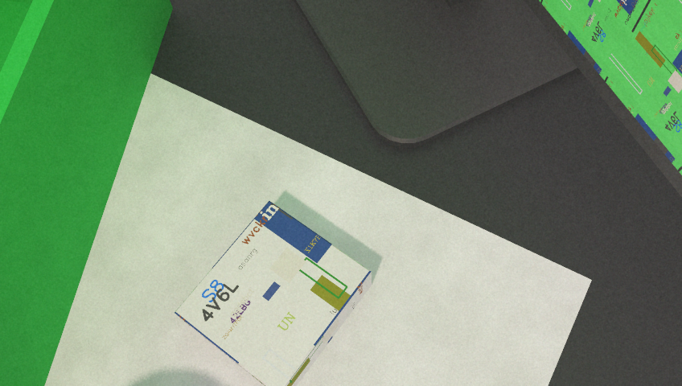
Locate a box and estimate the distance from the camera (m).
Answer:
(276,297), 0.356 m

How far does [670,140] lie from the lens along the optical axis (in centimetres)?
28.3

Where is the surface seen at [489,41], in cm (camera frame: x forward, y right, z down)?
(44.2, 10.0, -10.2)

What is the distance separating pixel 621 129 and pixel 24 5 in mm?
429

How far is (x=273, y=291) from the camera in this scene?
1.174 ft

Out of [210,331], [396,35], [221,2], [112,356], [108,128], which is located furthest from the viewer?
[221,2]

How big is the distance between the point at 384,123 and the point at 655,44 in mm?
184

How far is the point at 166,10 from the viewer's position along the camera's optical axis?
470mm

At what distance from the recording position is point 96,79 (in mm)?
385

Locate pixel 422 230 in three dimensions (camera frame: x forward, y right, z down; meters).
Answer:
(0.398, 0.049, 0.023)

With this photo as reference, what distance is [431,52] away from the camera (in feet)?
1.445

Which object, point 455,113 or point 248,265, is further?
point 455,113

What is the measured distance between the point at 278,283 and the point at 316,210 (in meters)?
0.064

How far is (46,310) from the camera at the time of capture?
1.191 feet

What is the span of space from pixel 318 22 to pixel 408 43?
2.55 inches

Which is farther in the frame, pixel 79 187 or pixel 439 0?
pixel 439 0

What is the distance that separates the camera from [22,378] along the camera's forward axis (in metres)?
0.348

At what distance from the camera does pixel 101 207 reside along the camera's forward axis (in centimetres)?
41.2
